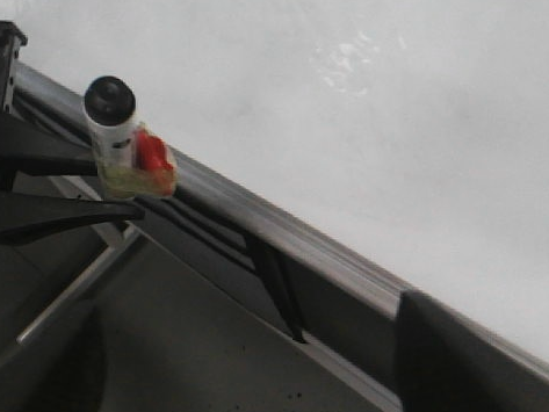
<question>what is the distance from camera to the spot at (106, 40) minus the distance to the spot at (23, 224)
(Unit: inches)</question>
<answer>Something like 4.7 inches.</answer>
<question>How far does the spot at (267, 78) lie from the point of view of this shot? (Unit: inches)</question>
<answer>11.5 inches.</answer>
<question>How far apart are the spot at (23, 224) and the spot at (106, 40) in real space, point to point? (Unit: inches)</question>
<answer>About 6.5 inches.</answer>
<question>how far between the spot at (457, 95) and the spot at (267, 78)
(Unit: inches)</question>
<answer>3.9 inches or so.</answer>
